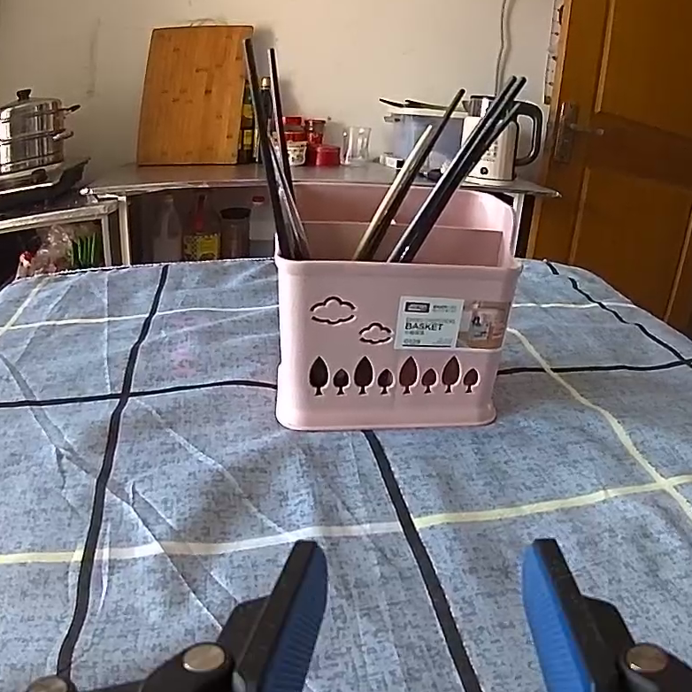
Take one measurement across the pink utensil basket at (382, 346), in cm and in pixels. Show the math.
True size: about 13.7 cm
Opposite edges: (279, 307), (511, 307)
Apparent size = 511 - 279 = 232 px
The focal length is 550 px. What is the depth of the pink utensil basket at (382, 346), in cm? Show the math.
Depth = focal length * true size / apparent size = 550 * 13.7 / 232 = 32.5 cm
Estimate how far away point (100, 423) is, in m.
0.306
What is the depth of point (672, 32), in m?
1.257
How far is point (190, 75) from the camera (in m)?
1.226
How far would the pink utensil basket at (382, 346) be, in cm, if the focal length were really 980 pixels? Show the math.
Depth = focal length * true size / apparent size = 980 * 13.7 / 232 = 57.9 cm
